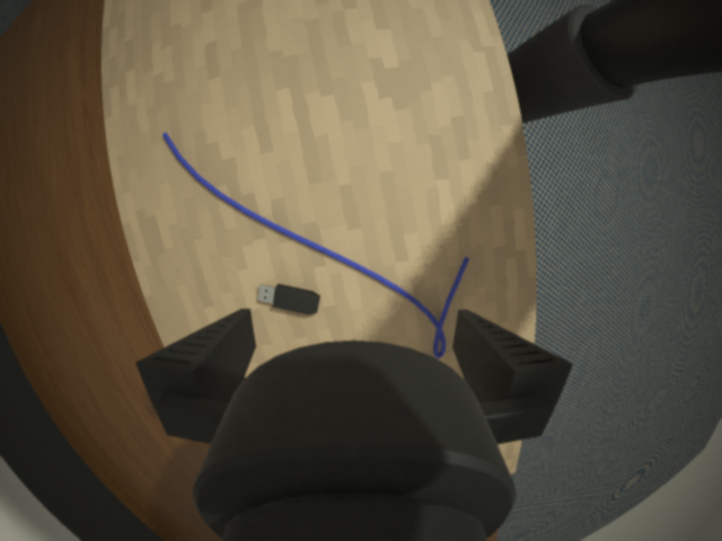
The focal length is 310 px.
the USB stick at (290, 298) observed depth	8 in.
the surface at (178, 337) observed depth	9 in.
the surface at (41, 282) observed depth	8 in.
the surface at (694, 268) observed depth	46 in.
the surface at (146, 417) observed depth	10 in.
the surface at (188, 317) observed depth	9 in.
